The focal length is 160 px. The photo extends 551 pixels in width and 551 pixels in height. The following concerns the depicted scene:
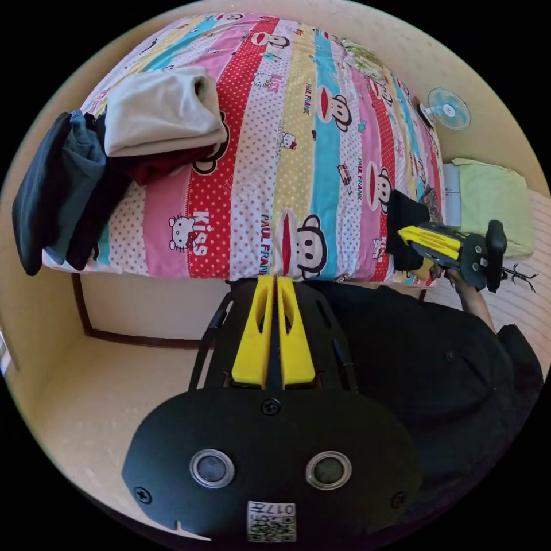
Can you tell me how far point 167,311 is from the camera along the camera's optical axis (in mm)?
982

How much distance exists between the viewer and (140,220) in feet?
0.995

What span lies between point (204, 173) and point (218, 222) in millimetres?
139

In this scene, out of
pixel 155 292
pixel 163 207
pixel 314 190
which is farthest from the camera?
pixel 155 292

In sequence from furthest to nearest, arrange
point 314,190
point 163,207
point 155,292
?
1. point 155,292
2. point 314,190
3. point 163,207

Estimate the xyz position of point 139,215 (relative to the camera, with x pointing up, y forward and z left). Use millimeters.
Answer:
(167, 300, 353)

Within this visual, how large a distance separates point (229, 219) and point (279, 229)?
136mm

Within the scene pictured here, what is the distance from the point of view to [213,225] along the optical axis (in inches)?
14.54

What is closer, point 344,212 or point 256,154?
point 256,154

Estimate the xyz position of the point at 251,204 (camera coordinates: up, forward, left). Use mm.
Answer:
(196, 386, 70)

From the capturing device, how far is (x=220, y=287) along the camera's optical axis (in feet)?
3.454

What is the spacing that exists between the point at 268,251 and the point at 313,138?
401 millimetres

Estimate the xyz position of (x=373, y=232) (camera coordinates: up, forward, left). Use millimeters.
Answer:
(192, 555, -376)

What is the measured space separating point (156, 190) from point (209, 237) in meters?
0.195

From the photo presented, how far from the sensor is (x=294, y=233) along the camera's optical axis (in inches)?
17.53

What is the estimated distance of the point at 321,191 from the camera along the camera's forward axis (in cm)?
44.7

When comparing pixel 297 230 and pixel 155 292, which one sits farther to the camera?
pixel 155 292

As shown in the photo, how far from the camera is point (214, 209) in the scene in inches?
14.24

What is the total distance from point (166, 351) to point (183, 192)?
115.6 cm

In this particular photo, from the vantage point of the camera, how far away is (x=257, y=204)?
0.392 m

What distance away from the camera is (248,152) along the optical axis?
1.139 ft

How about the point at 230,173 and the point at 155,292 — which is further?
the point at 155,292

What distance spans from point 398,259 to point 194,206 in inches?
30.98
